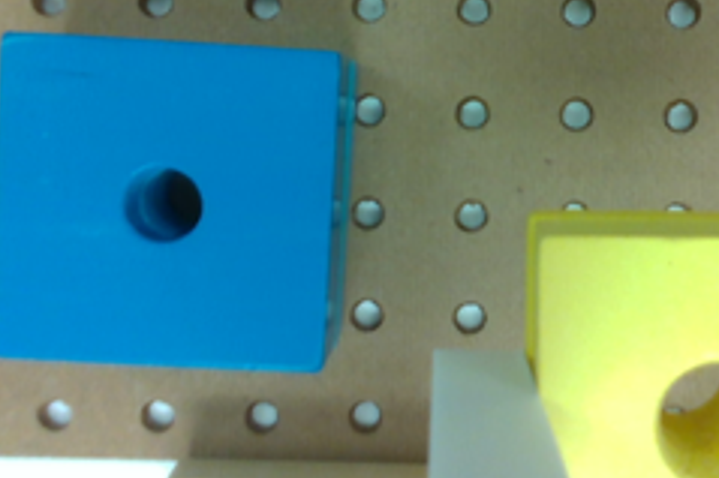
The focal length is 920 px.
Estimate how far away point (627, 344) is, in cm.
12.0
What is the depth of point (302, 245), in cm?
19.2
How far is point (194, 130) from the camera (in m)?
0.19
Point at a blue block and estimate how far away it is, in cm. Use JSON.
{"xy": [172, 175], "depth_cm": 20.8}
